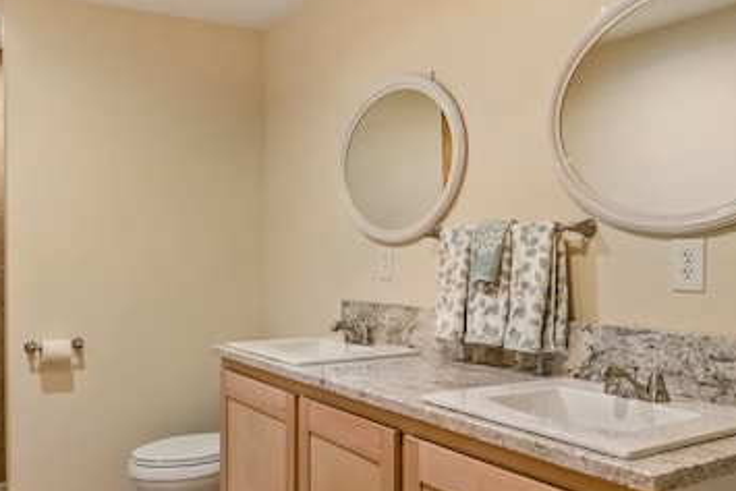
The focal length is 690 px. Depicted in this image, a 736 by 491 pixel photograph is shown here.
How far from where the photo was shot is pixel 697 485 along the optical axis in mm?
1124

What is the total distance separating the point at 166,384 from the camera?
10.5 ft

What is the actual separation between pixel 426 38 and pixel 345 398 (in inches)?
51.5

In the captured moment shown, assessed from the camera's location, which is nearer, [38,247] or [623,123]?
[623,123]

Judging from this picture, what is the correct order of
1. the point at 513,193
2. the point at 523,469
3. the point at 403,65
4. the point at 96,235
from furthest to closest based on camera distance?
the point at 96,235
the point at 403,65
the point at 513,193
the point at 523,469

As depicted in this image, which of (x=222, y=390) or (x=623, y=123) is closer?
(x=623, y=123)

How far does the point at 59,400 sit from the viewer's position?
9.63ft

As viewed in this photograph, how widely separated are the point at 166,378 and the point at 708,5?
2.61 m

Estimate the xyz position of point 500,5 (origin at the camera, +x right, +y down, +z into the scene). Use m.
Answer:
(0.39, -0.72, 2.13)

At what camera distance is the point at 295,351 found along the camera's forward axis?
2.59m

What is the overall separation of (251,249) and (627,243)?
2096 mm

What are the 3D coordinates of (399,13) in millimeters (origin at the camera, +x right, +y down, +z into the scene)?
(108, -841, 2569)

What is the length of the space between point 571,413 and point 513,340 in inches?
10.3

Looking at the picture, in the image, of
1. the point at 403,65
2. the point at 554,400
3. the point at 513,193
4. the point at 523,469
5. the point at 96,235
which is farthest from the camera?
the point at 96,235

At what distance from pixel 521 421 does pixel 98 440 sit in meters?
2.33

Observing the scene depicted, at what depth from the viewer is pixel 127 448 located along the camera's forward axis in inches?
122

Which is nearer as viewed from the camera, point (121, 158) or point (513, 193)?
point (513, 193)

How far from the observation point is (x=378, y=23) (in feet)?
8.80

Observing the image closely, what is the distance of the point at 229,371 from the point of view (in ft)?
7.85

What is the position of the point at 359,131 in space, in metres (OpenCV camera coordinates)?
(-0.04, -0.45, 2.78)

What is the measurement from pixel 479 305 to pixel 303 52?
1671 mm

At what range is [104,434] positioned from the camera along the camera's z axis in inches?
119

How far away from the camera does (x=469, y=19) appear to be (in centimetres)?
224
